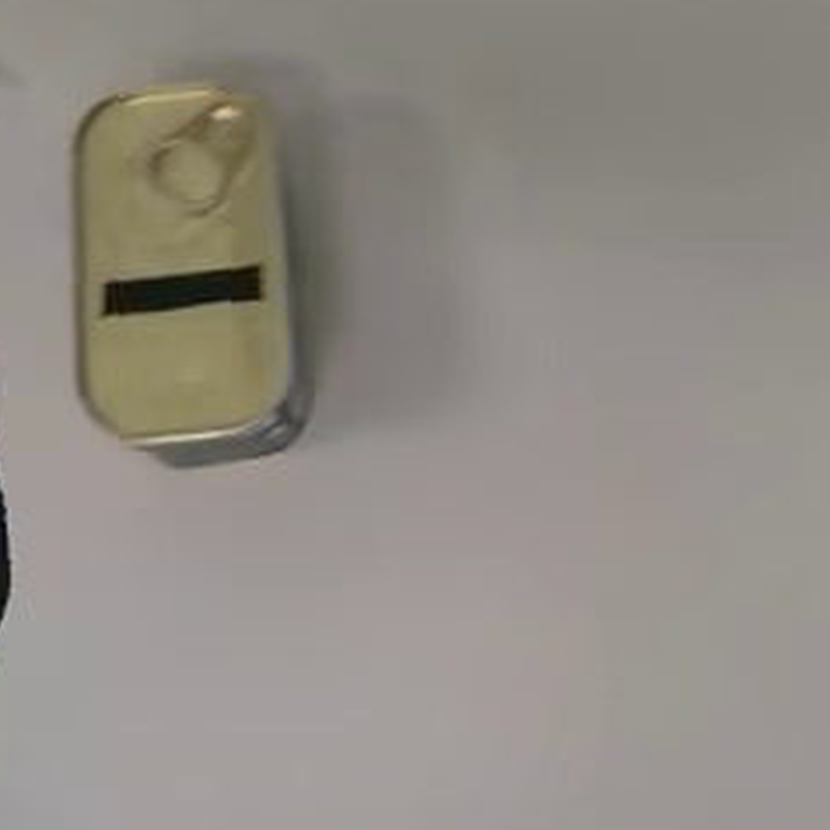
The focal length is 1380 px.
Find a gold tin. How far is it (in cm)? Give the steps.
Pixel: (190, 358)
Opposite edges: (79, 287), (288, 263)
Size in pixels = sqrt((288 - 79)**2 + (287 - 263)**2) = 210 px
Real size ~ 5.5 cm
Depth = focal length * real size / size in pixels = 1380 * 5.5 / 210 = 36.1 cm
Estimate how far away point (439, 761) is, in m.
0.38
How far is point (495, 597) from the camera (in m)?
0.39
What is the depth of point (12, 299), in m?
0.41
